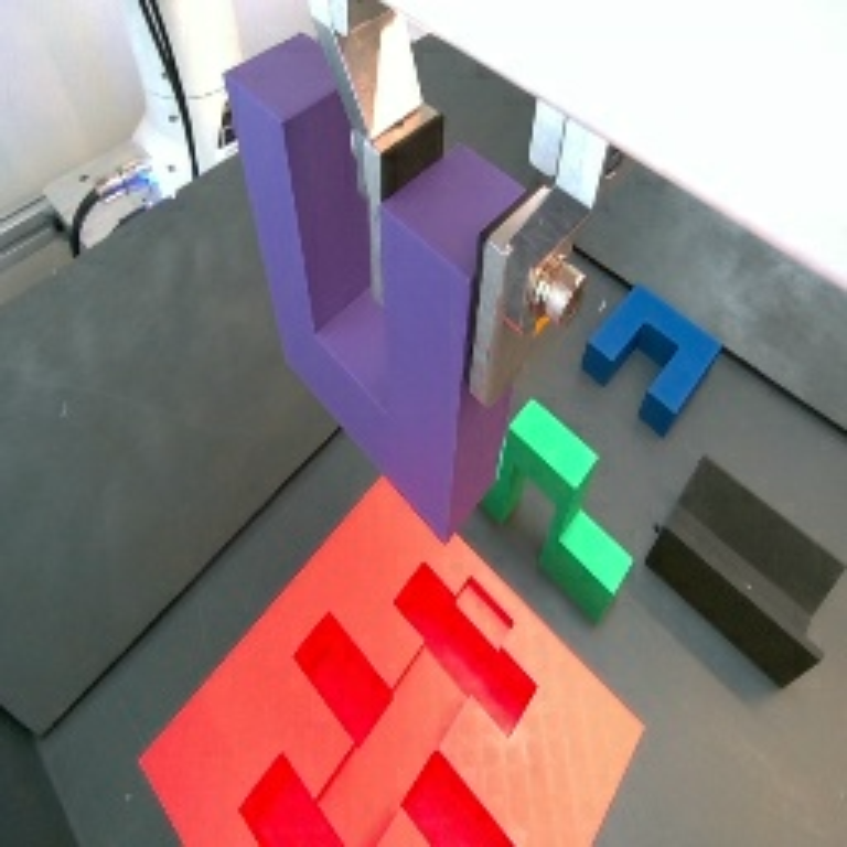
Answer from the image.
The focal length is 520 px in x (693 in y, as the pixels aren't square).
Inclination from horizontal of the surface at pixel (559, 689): 1°
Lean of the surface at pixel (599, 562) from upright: 89°
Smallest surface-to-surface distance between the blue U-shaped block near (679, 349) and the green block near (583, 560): 139 mm
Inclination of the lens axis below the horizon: 51°
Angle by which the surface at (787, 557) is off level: 51°
